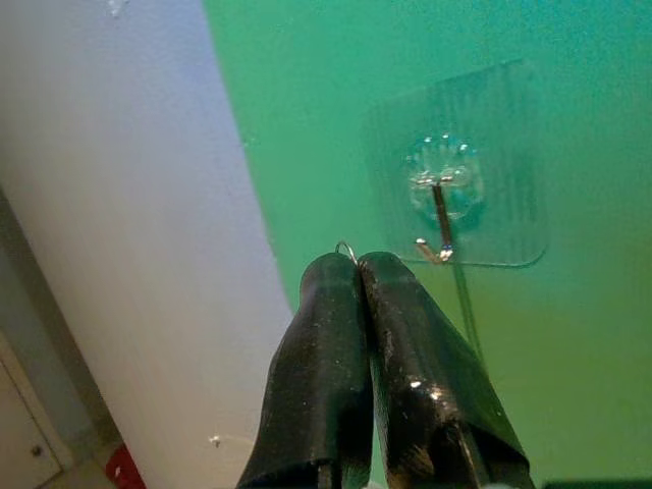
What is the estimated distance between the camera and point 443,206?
12.8 centimetres

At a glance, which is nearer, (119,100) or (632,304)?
(632,304)

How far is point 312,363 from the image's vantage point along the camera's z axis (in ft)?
0.206

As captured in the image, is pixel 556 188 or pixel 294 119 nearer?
pixel 556 188

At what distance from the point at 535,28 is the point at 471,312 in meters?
0.083

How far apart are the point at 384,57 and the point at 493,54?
1.25 inches

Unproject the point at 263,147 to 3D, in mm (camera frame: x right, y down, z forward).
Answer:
(-28, -41, 182)

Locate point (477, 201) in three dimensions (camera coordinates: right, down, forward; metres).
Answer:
(0.044, -0.011, 0.120)

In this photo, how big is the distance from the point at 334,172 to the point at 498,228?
0.061 m

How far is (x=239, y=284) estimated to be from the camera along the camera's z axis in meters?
0.249

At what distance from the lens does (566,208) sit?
0.343ft

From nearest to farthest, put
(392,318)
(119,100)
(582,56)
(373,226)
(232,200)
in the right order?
(392,318)
(582,56)
(373,226)
(232,200)
(119,100)

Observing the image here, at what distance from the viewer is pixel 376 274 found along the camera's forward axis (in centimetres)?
8.3

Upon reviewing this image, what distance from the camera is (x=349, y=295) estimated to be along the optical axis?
0.256ft

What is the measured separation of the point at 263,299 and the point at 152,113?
133 millimetres

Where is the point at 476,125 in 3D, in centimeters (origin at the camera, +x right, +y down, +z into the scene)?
(4.0, -3.1, 11.1)

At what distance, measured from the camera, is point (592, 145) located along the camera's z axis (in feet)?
0.314

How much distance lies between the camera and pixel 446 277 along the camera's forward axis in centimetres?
13.7

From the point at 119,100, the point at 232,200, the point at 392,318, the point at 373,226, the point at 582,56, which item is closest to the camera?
the point at 392,318

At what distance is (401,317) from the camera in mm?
69

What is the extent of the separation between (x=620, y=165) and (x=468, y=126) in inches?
1.45

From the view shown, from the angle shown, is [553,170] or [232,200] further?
[232,200]

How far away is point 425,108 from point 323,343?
8.0 cm
